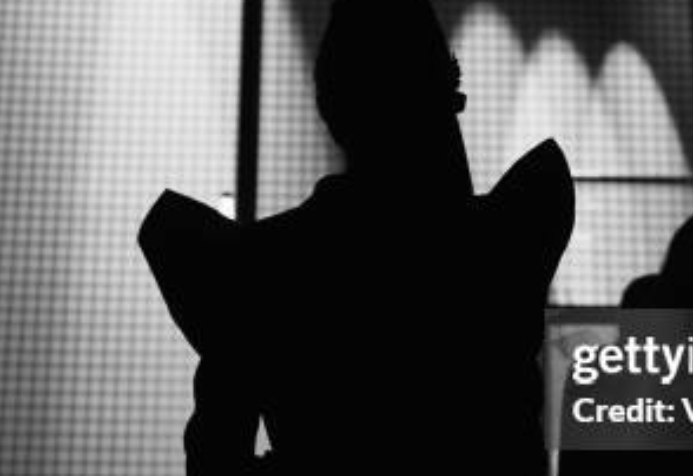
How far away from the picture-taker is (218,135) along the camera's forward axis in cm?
524

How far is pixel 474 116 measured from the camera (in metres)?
6.00

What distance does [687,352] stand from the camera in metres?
1.37

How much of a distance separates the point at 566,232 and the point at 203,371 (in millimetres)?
261

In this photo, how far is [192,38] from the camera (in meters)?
5.27

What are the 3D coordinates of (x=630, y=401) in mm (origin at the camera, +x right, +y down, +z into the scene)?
(308, 178, 1532)

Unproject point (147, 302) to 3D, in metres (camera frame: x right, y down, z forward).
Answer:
(-0.70, 0.23, 5.03)

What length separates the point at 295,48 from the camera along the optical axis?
5.45 m

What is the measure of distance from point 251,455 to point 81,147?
422 centimetres

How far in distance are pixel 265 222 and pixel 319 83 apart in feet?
0.34

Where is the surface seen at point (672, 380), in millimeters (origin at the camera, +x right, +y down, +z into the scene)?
(325, 142, 1403)

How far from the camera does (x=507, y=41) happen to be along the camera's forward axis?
6147mm

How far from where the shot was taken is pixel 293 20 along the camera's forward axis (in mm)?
5515

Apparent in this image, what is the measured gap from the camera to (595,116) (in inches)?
261

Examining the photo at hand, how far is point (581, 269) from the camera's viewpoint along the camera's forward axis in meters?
6.60
